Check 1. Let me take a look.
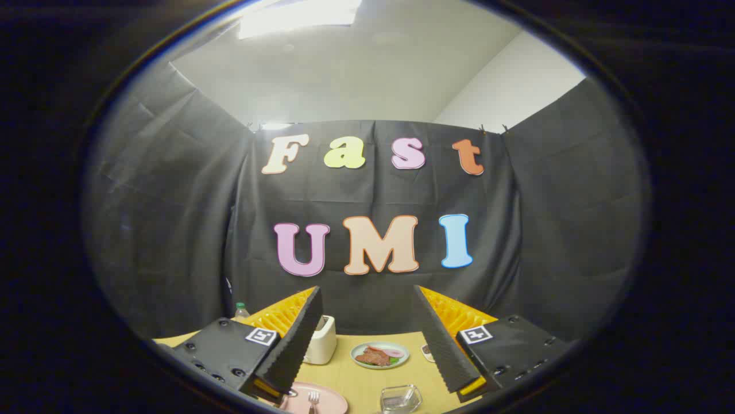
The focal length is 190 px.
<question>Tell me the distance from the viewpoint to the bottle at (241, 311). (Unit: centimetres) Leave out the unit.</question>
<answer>42.7</answer>
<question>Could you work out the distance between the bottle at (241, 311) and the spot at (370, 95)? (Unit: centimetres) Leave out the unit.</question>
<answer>252.6</answer>
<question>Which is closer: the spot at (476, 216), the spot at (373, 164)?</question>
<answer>spot at (476, 216)</answer>
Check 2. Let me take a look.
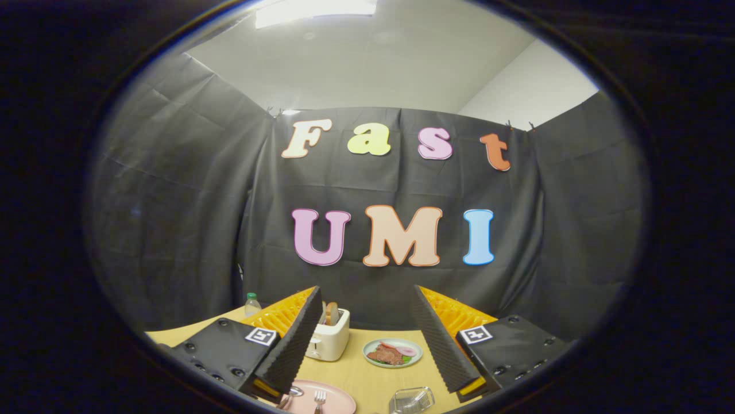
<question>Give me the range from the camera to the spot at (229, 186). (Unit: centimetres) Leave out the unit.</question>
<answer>83.4</answer>
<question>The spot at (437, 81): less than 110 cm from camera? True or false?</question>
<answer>false</answer>
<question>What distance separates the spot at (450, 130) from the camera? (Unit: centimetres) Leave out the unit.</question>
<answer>97.1</answer>
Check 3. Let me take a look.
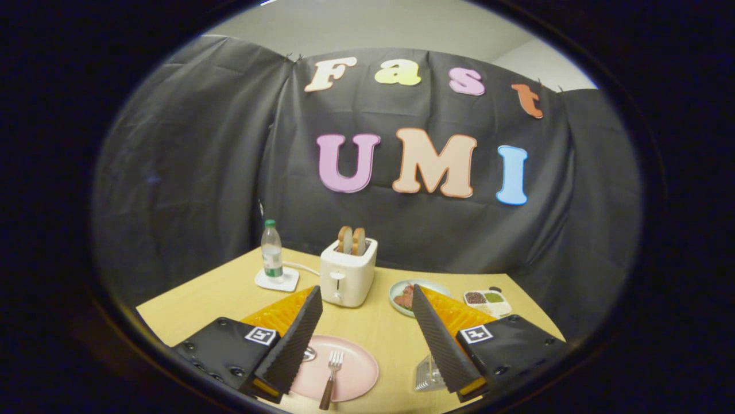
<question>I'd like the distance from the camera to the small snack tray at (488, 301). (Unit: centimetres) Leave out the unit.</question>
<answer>46.3</answer>
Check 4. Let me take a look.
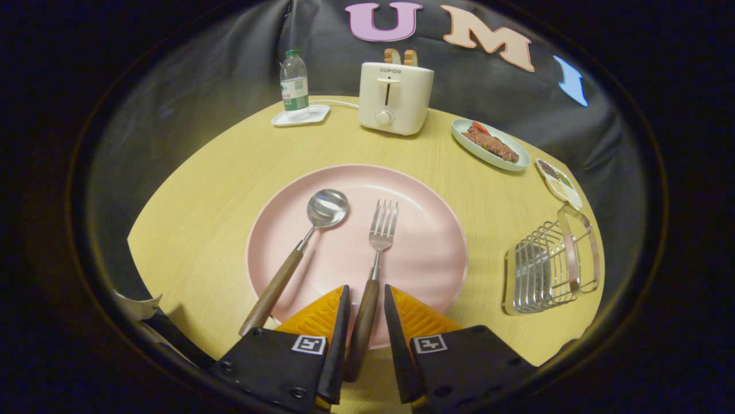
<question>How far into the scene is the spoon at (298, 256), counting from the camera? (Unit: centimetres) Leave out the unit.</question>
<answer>14.7</answer>
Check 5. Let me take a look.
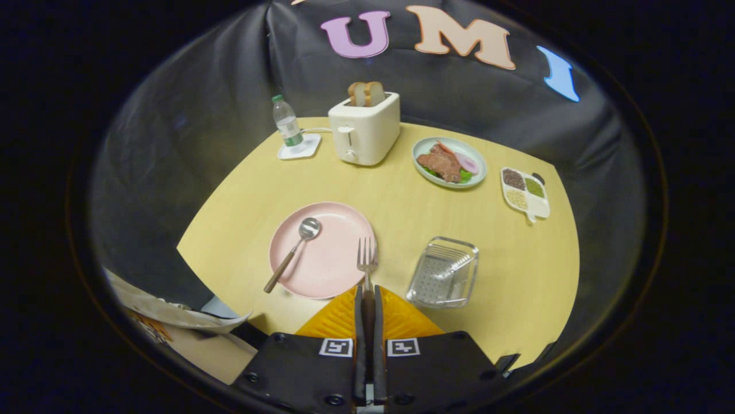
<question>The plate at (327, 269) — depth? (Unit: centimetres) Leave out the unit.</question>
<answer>32.5</answer>
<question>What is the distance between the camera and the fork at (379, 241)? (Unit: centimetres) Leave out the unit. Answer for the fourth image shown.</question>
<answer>18.6</answer>
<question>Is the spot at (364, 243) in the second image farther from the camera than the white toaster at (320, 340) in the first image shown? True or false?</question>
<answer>true</answer>
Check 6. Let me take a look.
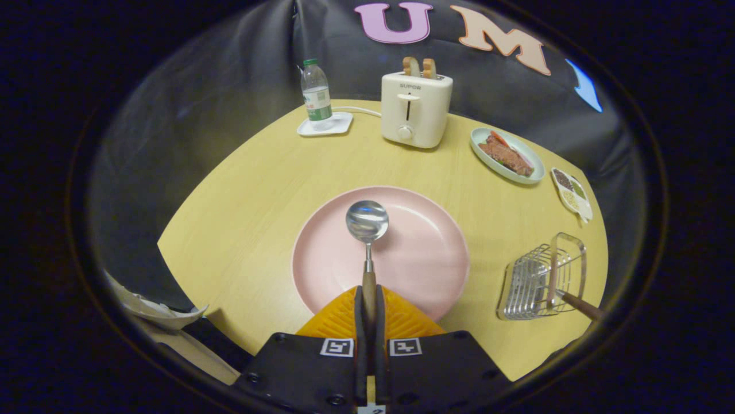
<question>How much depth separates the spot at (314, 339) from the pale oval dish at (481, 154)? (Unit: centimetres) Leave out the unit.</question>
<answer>25.9</answer>
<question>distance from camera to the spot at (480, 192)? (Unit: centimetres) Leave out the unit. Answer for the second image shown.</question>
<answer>84.0</answer>
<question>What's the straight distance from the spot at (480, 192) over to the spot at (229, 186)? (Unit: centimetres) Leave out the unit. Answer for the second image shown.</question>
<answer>135.7</answer>
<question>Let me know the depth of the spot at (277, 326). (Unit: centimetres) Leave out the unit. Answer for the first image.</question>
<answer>7.6</answer>
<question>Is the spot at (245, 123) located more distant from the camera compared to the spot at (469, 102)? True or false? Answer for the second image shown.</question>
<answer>false</answer>
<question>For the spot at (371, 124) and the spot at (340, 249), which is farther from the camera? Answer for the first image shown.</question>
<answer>spot at (371, 124)</answer>
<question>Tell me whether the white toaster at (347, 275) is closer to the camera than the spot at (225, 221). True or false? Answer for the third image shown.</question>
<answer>true</answer>
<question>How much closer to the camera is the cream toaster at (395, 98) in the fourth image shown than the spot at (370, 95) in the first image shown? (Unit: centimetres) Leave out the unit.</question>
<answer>160.6</answer>
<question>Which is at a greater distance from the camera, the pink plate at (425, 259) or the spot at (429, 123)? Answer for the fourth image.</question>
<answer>spot at (429, 123)</answer>
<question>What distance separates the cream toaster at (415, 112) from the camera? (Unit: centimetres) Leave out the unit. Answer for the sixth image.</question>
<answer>28.5</answer>
